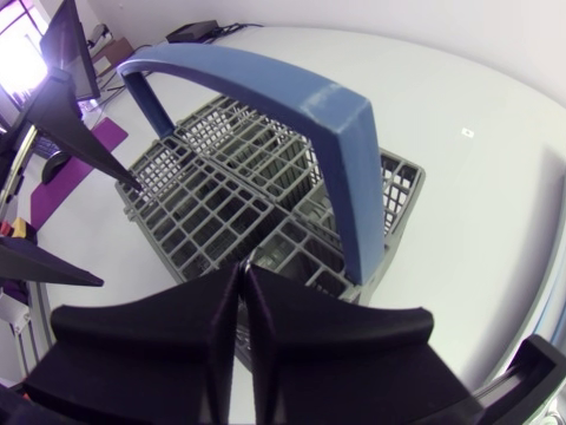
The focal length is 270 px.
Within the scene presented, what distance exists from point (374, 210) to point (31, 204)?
2.768 ft

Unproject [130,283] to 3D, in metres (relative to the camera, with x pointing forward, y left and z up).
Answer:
(0.294, 0.191, -0.095)

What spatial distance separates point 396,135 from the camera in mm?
330

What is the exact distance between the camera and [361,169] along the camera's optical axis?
0.07m

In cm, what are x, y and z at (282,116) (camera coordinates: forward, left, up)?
(6.6, 0.0, 2.5)

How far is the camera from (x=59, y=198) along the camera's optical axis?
1.521ft

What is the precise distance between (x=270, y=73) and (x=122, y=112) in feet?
2.46

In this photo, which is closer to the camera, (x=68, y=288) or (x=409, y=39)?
(x=68, y=288)

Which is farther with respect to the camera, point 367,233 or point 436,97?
point 436,97

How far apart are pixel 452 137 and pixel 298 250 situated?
1.005ft

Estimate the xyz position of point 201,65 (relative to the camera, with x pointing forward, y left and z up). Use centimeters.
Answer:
(8.0, 2.7, 5.1)

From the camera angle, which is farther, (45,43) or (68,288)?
(45,43)

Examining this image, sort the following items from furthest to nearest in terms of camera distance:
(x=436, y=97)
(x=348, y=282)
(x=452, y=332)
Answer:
(x=436, y=97), (x=452, y=332), (x=348, y=282)

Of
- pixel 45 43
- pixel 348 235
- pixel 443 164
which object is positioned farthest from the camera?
pixel 45 43

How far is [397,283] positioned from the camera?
0.751 feet

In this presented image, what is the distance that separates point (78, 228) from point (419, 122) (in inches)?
23.26

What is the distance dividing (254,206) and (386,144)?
9.44 inches

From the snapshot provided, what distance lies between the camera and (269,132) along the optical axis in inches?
8.04

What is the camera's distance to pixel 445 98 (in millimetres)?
350

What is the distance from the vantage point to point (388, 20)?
476 millimetres

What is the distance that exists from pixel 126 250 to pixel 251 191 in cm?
26.2

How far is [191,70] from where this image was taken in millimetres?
81

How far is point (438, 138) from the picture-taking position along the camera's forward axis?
310 millimetres
